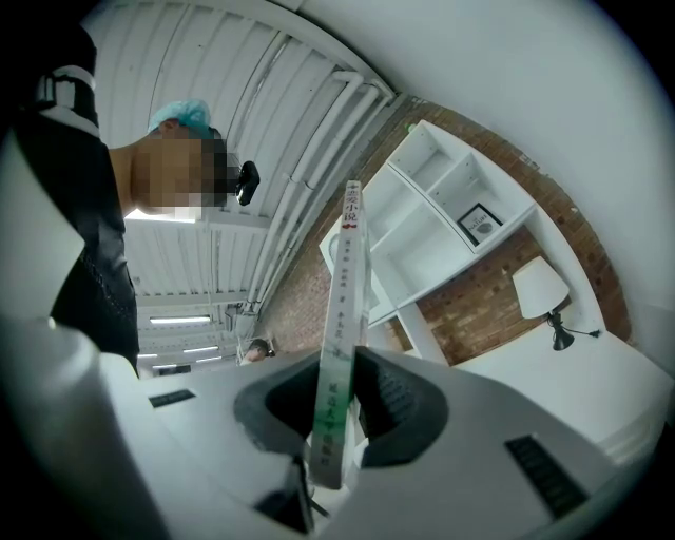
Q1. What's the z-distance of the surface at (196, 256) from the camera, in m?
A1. About 1.82 m.

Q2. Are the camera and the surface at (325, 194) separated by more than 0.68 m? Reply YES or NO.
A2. YES.

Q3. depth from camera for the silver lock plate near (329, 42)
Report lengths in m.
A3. This photo doesn't show any silver lock plate.

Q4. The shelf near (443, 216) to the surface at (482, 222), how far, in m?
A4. About 0.25 m.

